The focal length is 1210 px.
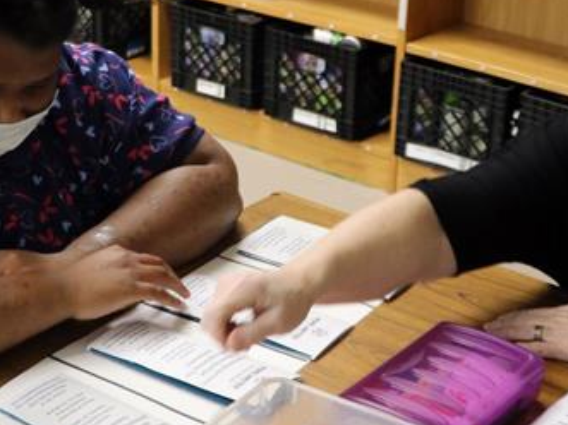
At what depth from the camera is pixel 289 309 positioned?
142cm

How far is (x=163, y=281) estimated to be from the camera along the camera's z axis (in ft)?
5.06

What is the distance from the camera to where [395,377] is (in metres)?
1.35

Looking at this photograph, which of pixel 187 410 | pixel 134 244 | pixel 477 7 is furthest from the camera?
pixel 477 7

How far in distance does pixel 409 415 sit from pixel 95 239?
0.56 metres

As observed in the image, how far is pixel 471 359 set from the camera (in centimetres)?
140

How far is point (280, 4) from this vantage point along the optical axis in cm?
390

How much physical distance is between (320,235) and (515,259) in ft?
0.96

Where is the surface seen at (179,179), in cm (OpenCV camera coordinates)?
(-15, -5, 174)

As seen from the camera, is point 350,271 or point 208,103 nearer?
point 350,271

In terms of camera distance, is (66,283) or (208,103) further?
(208,103)

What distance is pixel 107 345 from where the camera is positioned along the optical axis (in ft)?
4.80

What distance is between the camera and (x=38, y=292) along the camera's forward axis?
144 centimetres

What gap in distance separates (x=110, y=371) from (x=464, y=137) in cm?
234

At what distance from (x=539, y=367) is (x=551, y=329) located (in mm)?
114

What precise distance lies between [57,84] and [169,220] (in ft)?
0.80

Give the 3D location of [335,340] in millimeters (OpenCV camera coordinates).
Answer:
(63, 157, 1494)

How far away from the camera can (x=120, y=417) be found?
131 cm

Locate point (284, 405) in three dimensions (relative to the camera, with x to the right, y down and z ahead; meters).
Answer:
(0.00, 0.20, 1.23)

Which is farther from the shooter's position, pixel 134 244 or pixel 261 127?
pixel 261 127

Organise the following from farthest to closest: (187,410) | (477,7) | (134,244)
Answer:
(477,7), (134,244), (187,410)

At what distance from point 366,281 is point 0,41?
536 mm

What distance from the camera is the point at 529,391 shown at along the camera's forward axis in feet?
4.44
